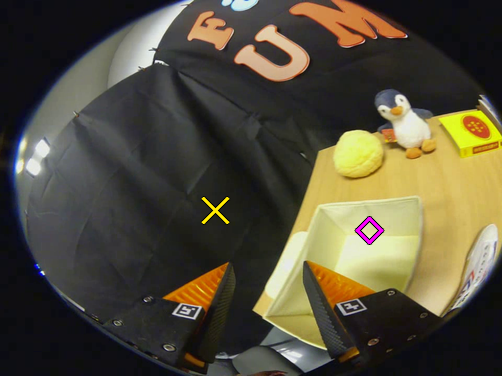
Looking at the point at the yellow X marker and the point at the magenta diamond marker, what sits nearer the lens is the point at the magenta diamond marker.
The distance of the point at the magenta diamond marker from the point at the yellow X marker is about 0.688 metres.
